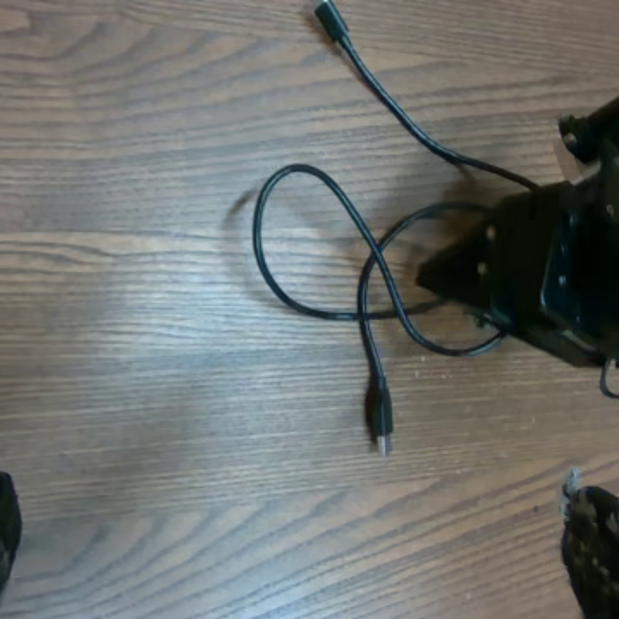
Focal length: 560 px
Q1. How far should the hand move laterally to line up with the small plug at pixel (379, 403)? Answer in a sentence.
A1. The left-right offset of the small plug at pixel (379, 403) with respect to the end effector is 51 mm right.

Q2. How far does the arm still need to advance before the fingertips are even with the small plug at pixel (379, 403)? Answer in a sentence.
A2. The gripper's remaining advance to be level with the small plug at pixel (379, 403) is 221 mm.

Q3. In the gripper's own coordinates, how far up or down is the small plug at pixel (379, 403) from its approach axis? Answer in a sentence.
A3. The gripper's vertical error to the small plug at pixel (379, 403), expressed in its own frame, is 136 mm down.

